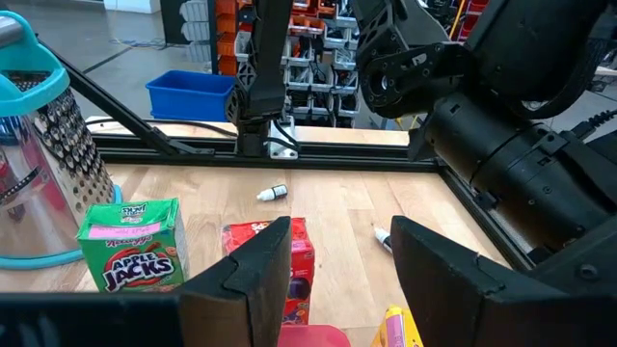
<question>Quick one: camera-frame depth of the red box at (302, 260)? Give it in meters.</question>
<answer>Around 0.259 meters.</answer>
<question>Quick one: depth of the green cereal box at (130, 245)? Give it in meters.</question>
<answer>Around 0.261 meters.</answer>
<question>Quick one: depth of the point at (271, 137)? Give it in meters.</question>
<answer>Around 0.566 meters.</answer>
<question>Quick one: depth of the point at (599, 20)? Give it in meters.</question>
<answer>Around 0.142 meters.</answer>
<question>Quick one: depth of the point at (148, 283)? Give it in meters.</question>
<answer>Around 0.287 meters.</answer>
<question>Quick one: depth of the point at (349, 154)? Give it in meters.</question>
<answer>Around 0.607 meters.</answer>
